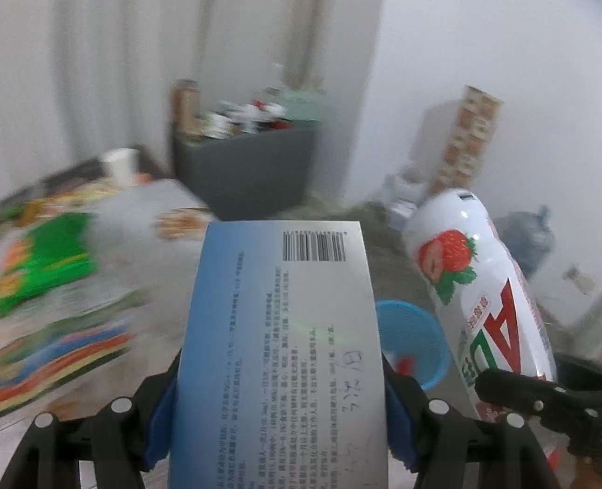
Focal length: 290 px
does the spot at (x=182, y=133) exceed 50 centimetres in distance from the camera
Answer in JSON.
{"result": true}
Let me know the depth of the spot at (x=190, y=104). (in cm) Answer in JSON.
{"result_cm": 91.0}
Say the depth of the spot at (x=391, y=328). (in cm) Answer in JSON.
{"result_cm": 74.1}
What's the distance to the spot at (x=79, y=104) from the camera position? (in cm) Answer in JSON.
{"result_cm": 61.1}
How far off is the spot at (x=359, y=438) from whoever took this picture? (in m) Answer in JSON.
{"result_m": 0.073}
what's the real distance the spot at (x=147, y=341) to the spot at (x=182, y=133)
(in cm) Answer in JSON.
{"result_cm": 87.1}
